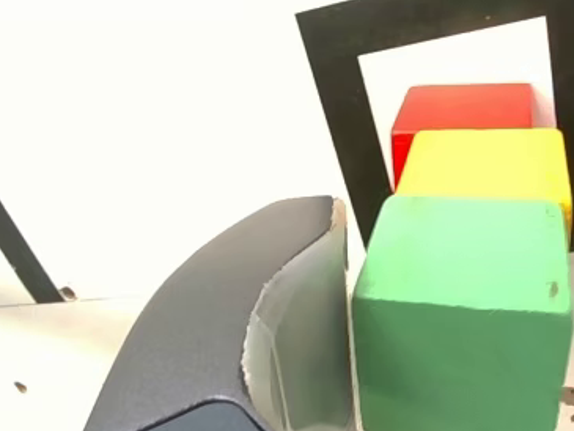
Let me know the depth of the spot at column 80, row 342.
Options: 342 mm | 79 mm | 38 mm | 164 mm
342 mm
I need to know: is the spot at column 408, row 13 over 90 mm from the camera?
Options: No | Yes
Yes
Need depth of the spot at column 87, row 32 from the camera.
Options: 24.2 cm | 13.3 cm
24.2 cm
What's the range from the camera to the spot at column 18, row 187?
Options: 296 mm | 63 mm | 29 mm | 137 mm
296 mm
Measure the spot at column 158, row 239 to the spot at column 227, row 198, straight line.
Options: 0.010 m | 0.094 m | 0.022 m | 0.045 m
0.045 m
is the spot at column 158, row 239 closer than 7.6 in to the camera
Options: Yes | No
No
